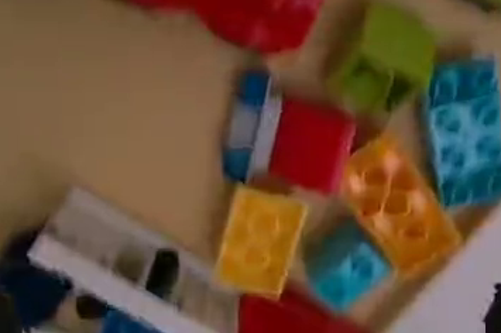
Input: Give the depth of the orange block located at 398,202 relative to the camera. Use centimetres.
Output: The camera is 24.3 cm from the orange block located at 398,202.
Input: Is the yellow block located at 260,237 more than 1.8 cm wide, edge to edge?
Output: yes
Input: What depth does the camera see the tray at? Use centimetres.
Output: I'd estimate 24.7 cm.
